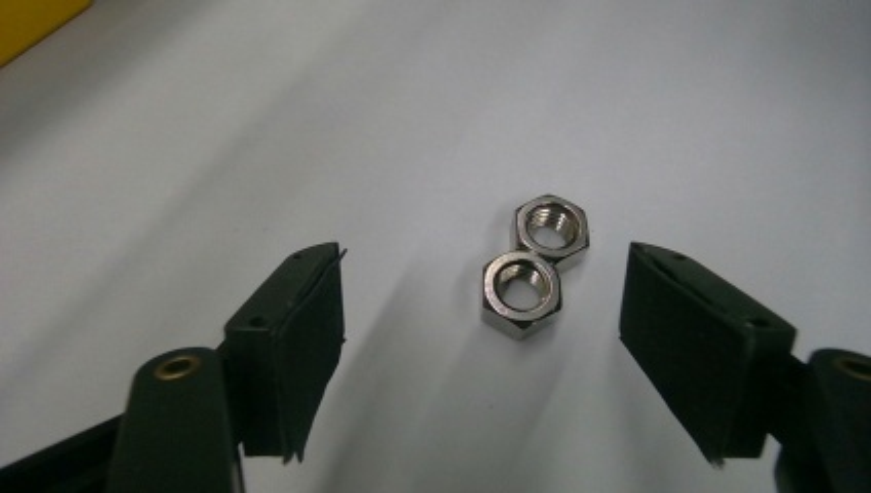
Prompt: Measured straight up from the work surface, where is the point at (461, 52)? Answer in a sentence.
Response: The point at (461, 52) is 0.0 cm above the work surface.

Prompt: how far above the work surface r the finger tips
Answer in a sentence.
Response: The fingertips are 1.6 cm off the work surface.

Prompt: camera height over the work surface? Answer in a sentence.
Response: The lens's height over the work surface is 11.9 cm.

